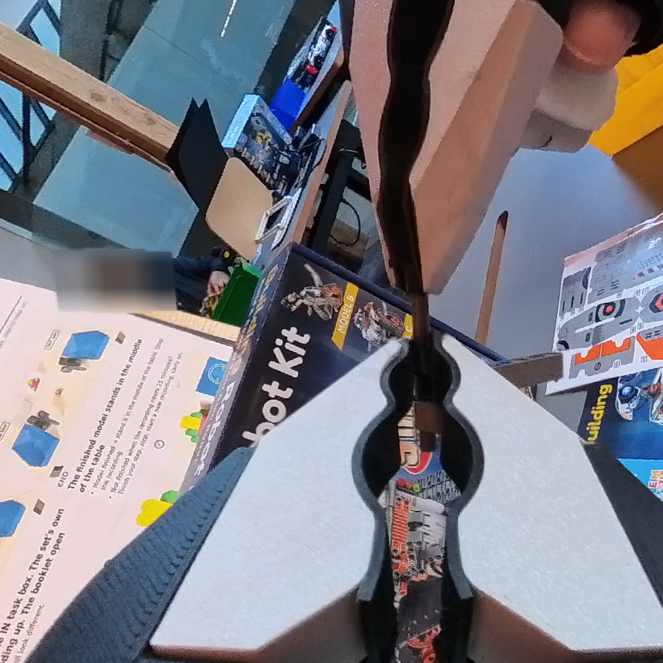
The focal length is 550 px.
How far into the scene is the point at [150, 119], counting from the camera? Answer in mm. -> 3181 mm
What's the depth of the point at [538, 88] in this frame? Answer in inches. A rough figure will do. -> 5 in
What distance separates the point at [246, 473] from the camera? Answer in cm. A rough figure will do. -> 9 cm
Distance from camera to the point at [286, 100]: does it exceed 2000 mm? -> yes
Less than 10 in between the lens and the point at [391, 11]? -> yes
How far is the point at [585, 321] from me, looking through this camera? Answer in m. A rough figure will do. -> 0.40 m
